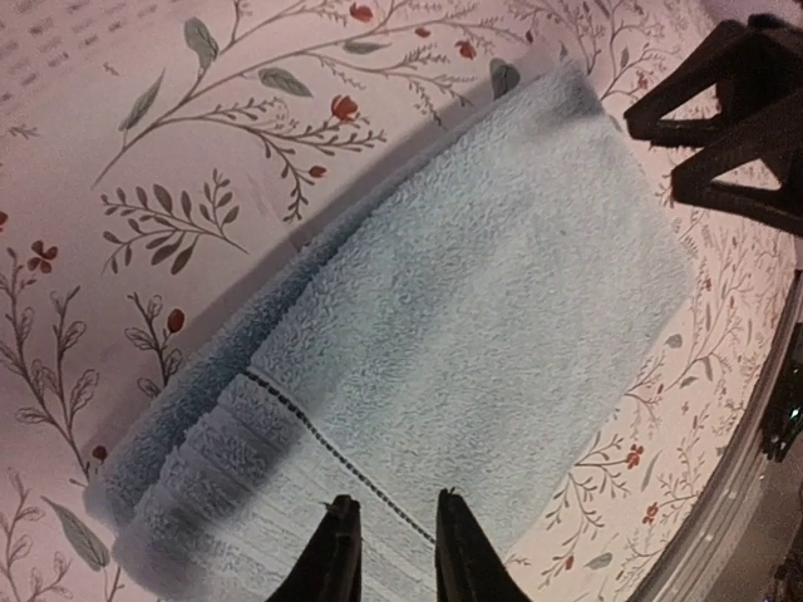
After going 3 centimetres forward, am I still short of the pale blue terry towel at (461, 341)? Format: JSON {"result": true}
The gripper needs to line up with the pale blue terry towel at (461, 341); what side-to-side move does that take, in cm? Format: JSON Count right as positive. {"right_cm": 2.4}
